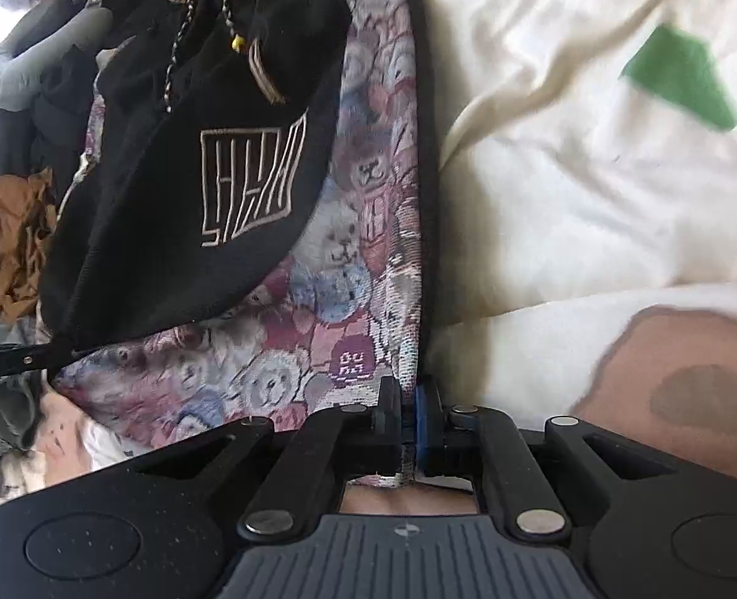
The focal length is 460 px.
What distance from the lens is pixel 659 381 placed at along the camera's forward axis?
4.83 inches

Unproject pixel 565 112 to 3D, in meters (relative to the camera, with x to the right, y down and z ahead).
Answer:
(0.084, -0.080, 0.173)

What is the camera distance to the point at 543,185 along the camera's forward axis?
0.172 meters

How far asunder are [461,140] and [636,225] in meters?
0.092

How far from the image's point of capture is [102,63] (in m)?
0.537

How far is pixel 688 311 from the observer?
4.81 inches

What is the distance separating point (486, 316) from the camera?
17.6cm

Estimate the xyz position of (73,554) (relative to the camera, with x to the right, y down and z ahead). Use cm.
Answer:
(-4.0, 3.4, 4.5)

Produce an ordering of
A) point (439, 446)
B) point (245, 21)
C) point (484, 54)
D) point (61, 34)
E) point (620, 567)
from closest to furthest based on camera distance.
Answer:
point (620, 567), point (439, 446), point (484, 54), point (245, 21), point (61, 34)

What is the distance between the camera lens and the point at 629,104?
155mm

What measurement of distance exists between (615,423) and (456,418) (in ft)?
0.210

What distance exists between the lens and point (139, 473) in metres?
0.066

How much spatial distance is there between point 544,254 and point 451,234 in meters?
0.043

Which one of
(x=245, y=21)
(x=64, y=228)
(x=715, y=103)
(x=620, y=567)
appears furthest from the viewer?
(x=64, y=228)

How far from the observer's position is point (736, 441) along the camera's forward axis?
0.103 metres

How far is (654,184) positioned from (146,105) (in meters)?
0.457

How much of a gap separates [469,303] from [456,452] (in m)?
0.098

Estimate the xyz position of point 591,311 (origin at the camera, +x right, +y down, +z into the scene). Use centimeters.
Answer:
(7.7, 0.5, 14.6)

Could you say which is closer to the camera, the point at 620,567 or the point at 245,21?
the point at 620,567

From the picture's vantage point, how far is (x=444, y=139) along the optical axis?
0.673 feet

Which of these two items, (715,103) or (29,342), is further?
(29,342)

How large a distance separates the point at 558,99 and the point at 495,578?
0.624 feet
